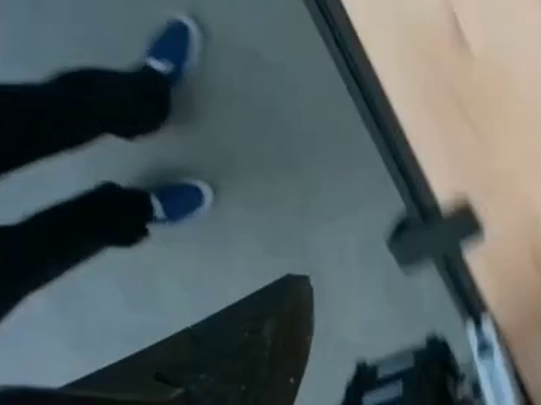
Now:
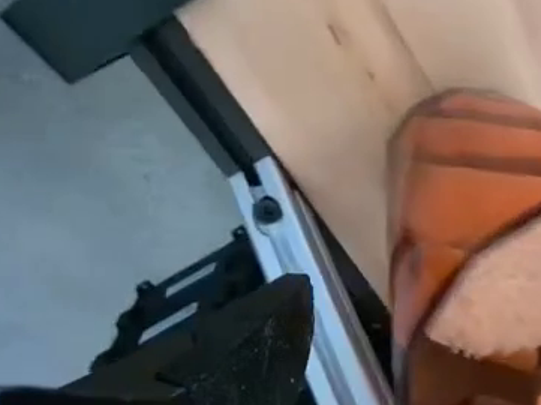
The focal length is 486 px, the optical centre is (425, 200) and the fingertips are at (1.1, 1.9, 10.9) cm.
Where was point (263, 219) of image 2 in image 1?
[481, 350]
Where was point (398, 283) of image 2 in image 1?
out of view
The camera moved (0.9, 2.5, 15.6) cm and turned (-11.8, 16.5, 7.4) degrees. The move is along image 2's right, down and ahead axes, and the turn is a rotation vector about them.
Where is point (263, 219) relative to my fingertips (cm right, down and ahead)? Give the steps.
Match in image 1: (481, 350)
Lens distortion: small
With the camera's turn undone = (481, 350) rotated by (11.8, -16.5, -7.4) degrees = (352, 246)
Parallax in x = 352 - 263 = 89 px
Pixels from centre = 352 - 425 = -73 px
Depth = (focal length · move right - pixels from centre · move ahead) / parallax = (486 · 0.9 - (-73) · 15.6) / 89 = (437.4 - (-1138.8)) / 89 = 1576.2 / 89 = 17.7 cm
Right of the camera = (x - centre x) · depth / focal length = (263 - 425) · 17.7 / 486 = -5.9 cm
Down from the camera = (y - centre y) · depth / focal length = (219 - 200) · 17.7 / 486 = 0.7 cm
From the fingertips = (right, down, depth) - fingertips = (-5.9, 0.7, 17.7) - (1.1, 1.9, 10.9) = (-7.0, -1.2, 6.8) cm
Between the fingers? no
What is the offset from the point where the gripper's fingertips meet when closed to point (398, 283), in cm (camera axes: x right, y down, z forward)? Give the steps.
Match in image 1: out of view, so can't triangulate
Depth by eye ≈ 11.6 cm
Right of the camera = (x - centre x) · depth / focal length = (398 - 425) · 11.6 / 486 = -0.6 cm
Down from the camera = (y - centre y) · depth / focal length = (283 - 200) · 11.6 / 486 = 2.0 cm
From the fingertips = (right, down, depth) - fingertips = (-0.6, 2.0, 11.6) - (1.1, 1.9, 10.9) = (-1.7, 0.1, 0.7) cm
Between the fingers? maybe
